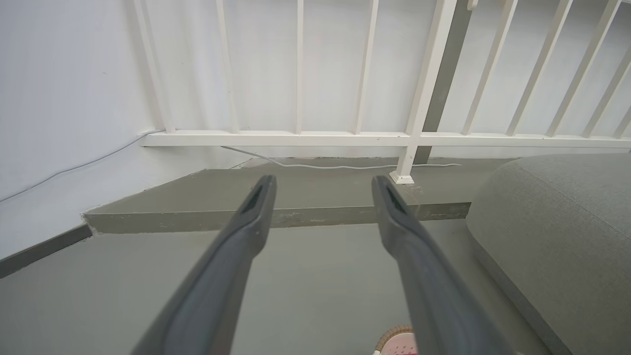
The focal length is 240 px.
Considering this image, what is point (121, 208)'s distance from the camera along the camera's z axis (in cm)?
67.6

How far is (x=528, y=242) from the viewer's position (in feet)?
1.53

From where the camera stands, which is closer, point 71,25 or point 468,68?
point 71,25

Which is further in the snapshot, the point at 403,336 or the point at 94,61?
the point at 94,61

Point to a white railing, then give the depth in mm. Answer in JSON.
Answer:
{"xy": [364, 139], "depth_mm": 775}

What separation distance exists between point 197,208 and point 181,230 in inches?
3.43

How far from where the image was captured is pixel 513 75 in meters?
0.92

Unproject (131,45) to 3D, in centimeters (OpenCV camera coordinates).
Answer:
(-46.1, -31.1, 58.1)

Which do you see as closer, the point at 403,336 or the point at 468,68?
the point at 403,336

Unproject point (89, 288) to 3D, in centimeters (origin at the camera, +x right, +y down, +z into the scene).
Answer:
(-53.1, 28.0, 53.4)

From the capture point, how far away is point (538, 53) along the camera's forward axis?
87.2 centimetres

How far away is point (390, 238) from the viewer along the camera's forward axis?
8.1 cm

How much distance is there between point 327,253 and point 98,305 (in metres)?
0.55

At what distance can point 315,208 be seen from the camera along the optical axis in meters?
0.73

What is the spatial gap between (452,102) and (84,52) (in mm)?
1164

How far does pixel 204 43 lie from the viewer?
720mm

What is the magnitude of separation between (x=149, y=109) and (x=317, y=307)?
27.28 inches

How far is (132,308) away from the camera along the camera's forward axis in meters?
0.51
